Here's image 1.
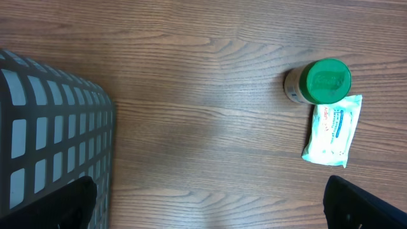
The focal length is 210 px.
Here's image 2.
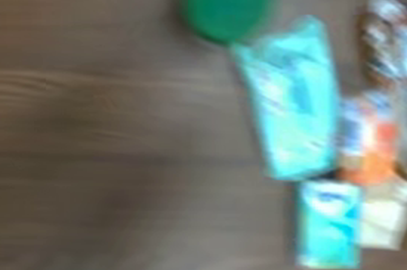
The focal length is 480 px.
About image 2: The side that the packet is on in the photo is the right.
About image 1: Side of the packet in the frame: right.
